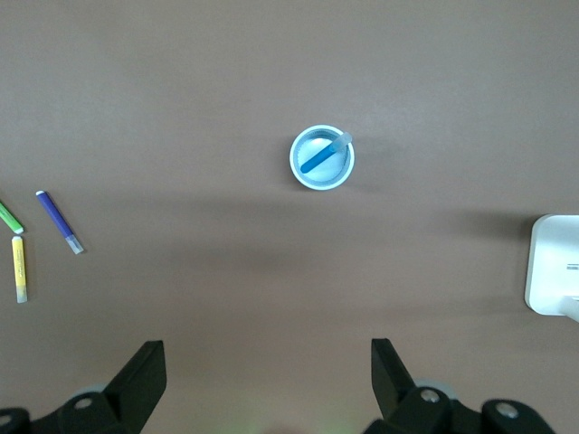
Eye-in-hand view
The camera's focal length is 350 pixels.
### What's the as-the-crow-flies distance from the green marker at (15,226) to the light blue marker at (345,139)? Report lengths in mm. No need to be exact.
623mm

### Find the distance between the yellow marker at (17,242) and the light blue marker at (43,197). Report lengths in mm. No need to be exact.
109mm

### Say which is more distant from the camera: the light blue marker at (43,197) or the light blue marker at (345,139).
the light blue marker at (43,197)

